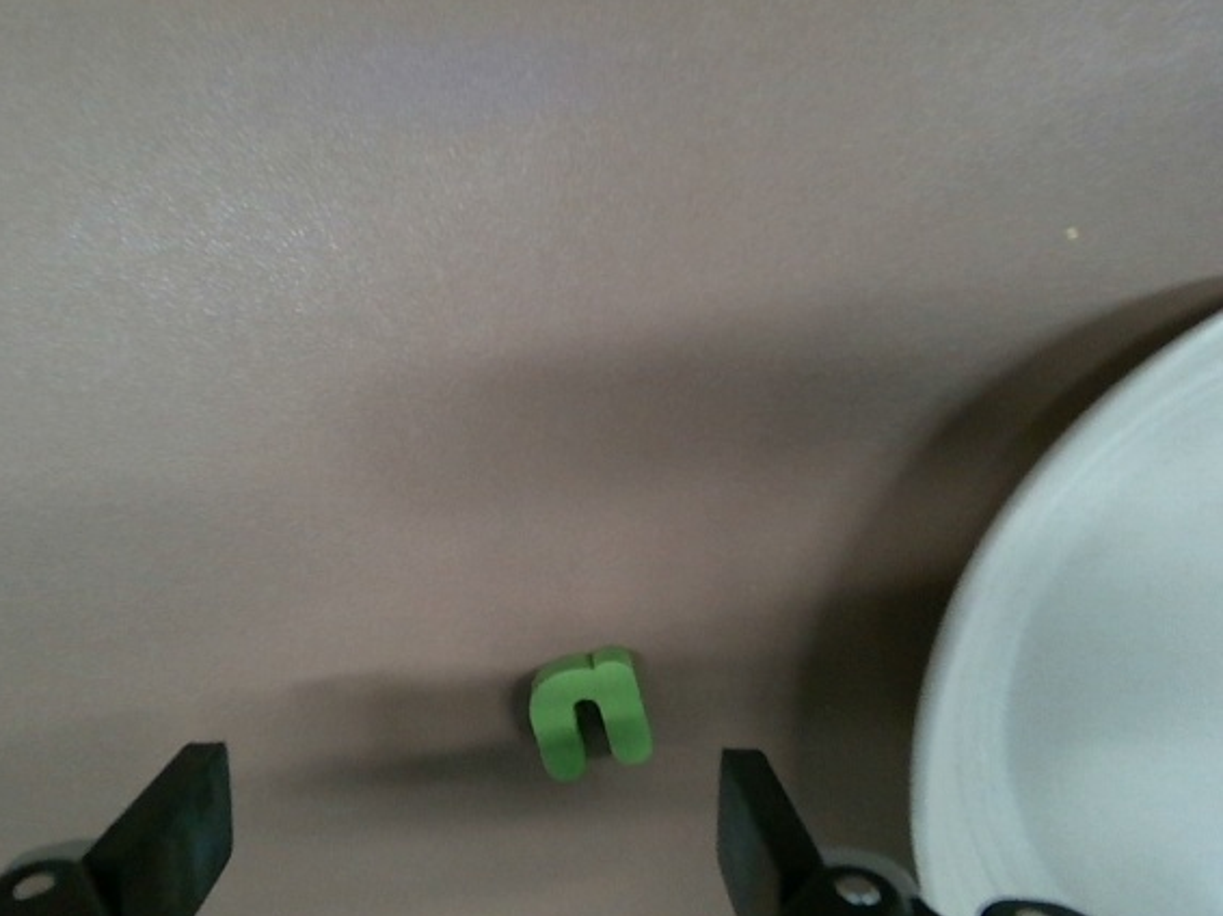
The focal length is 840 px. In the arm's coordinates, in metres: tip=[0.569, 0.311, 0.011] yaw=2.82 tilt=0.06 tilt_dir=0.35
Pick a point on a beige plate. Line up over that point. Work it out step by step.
Beige plate: at (962, 659)
Going straight down, the gripper lands at: (491, 724)
Offset right in the image: about 0.090 m
Offset up in the image: about 0.024 m
Image right, in the arm's axes = (cos(yaw), sin(yaw)) = (cos(2.82), sin(2.82)) = (-0.949, 0.316)
Image up, in the arm's axes = (-sin(yaw), cos(yaw)) = (-0.316, -0.949)
Move = offset right * image right + offset up * image up = 0.090 * (-0.949, 0.316) + 0.024 * (-0.316, -0.949) = (-0.093, 0.006) m
Goal = tip + move = (0.569, 0.311) + (-0.093, 0.006) = (0.476, 0.317) m
Distance to move = sqrt((-0.093)^2 + 0.006^2) = 0.093 m
Lined up before moving (within 0.02 m)? 0.093 >= 0.02, so no
